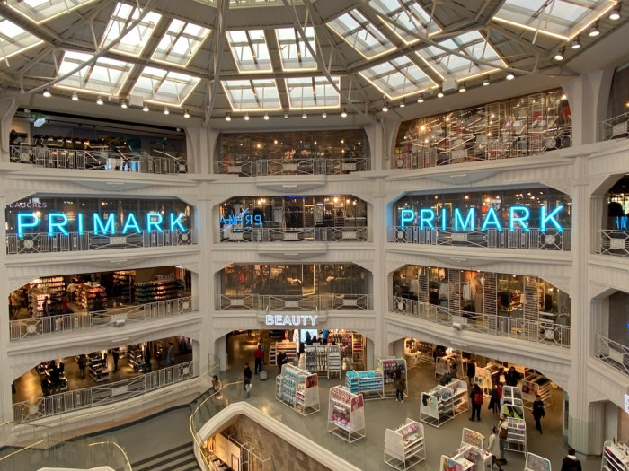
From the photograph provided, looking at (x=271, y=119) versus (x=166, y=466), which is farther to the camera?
(x=271, y=119)

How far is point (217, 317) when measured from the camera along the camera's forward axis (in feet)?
80.9

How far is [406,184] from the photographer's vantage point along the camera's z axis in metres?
23.3

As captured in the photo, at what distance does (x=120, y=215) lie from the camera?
23.8m

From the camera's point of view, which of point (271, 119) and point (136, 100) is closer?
point (136, 100)

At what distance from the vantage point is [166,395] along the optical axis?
22223mm

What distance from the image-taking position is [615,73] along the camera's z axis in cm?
1640

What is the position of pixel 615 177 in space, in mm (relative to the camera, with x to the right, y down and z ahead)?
(9685, -1889, 15815)

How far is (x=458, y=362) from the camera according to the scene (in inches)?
969

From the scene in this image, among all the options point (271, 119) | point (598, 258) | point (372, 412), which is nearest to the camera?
point (598, 258)

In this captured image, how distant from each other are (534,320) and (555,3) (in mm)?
11660

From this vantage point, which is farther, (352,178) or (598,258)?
(352,178)

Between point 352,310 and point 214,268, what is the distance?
7419mm

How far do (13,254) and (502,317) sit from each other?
2019 centimetres

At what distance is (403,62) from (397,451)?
1463 centimetres

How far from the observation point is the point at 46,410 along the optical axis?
768 inches

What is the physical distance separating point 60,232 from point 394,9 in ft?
55.7

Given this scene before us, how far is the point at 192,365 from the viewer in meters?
24.3

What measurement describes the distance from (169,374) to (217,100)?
1323cm

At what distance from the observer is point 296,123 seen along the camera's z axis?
2459cm

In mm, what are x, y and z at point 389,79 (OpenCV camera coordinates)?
(3261, -6859, 21214)

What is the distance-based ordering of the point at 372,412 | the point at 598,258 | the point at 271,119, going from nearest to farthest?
the point at 598,258 < the point at 372,412 < the point at 271,119

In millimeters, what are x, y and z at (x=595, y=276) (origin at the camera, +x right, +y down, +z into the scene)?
(9446, 1391, 16497)
